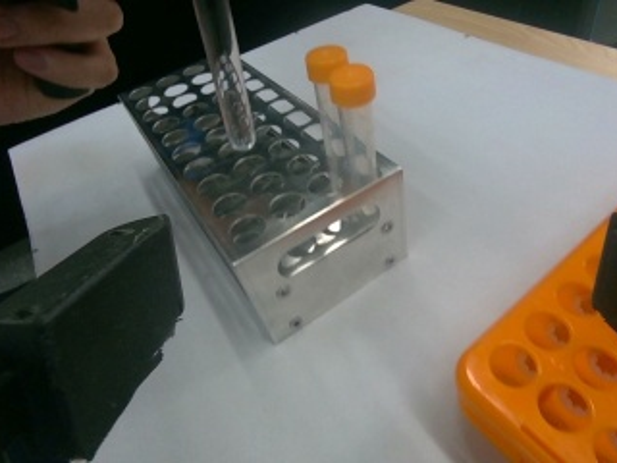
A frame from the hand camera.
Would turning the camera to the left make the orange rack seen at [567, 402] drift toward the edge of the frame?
Yes

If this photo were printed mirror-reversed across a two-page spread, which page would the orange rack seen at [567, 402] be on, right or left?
Left

